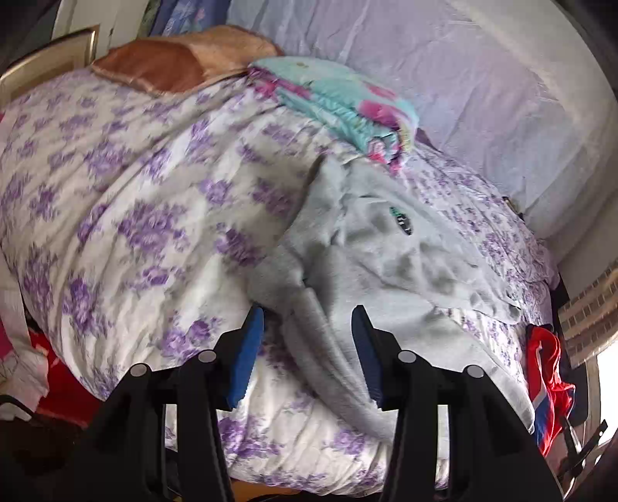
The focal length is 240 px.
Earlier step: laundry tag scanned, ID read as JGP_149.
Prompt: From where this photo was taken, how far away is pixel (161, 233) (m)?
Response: Approx. 0.187 m

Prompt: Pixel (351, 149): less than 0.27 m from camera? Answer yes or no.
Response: No

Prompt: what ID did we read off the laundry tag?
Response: The laundry tag ID was JGP_149.

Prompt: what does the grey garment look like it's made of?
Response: It looks like a soft, fleecy fabric.

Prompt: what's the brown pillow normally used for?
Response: It's for resting your head on when lying down.

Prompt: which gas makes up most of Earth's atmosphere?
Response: Nitrogen

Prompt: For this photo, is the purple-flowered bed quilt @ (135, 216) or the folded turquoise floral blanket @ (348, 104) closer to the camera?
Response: The purple-flowered bed quilt

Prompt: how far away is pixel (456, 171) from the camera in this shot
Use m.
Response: Approx. 0.707 m

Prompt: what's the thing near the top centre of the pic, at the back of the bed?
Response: It's a folded turquoise blanket with pink flowers.

